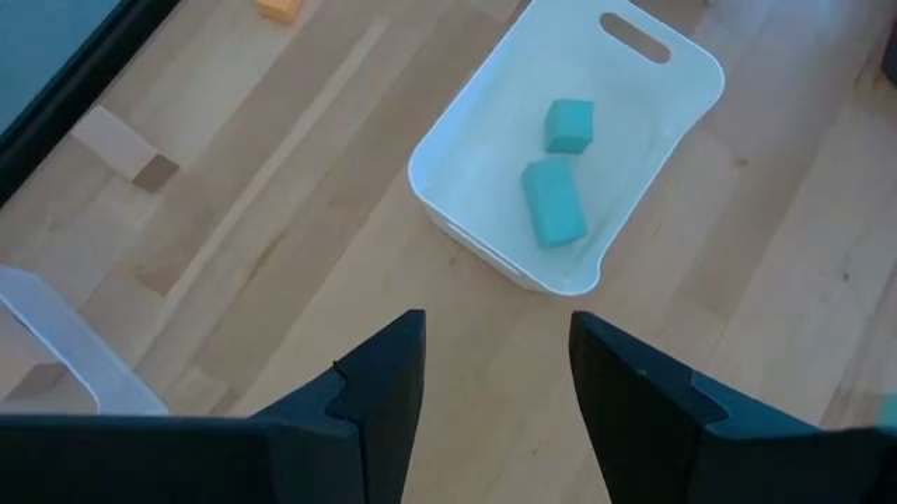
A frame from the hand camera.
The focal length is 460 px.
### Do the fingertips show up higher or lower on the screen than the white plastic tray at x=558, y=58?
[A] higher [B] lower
[B] lower

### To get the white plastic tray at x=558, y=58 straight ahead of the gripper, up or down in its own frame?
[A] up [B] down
[A] up

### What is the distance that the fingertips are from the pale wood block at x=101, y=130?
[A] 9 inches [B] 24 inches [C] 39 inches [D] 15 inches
[D] 15 inches

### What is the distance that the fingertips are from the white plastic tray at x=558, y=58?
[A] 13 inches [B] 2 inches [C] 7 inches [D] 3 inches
[A] 13 inches

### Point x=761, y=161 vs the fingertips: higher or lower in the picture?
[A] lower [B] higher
[B] higher

